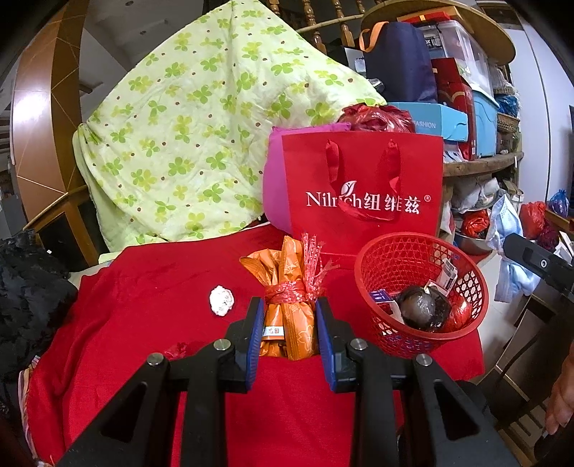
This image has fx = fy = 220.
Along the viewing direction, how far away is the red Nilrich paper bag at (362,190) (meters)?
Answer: 0.444 meters
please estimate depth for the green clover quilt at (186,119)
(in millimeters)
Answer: 887 millimeters
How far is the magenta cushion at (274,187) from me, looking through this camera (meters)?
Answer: 0.730 meters
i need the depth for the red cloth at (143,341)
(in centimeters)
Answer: 42.8 centimeters
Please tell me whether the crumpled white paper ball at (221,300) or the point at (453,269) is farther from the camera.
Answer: the crumpled white paper ball at (221,300)
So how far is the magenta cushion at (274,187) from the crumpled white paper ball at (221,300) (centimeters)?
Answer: 42.3 centimeters
